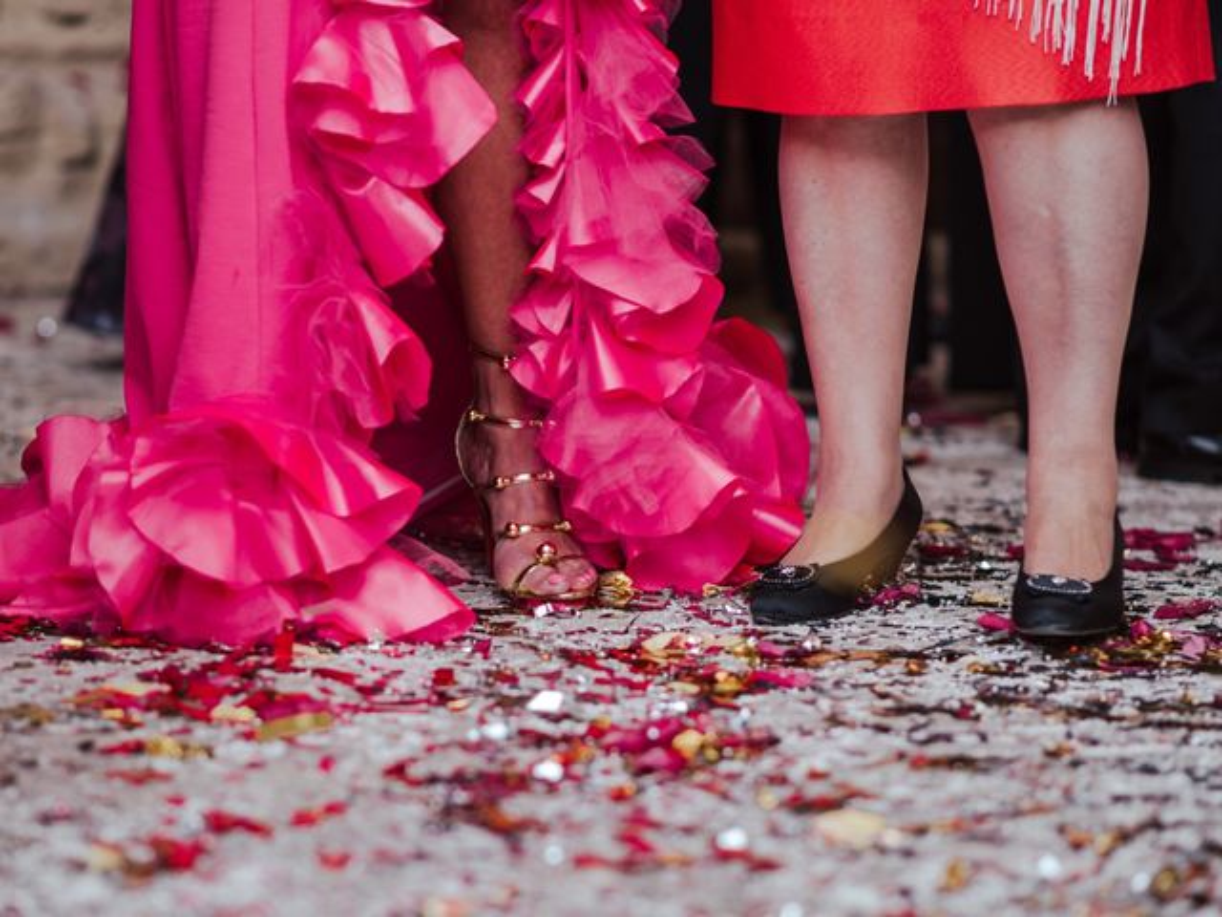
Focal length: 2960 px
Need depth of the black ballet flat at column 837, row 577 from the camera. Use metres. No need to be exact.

About 2.2 m.

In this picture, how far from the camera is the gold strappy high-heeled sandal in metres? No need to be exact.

About 2.3 m.

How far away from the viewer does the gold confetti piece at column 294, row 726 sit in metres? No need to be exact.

About 1.9 m.

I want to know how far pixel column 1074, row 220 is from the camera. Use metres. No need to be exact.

About 2.1 m.

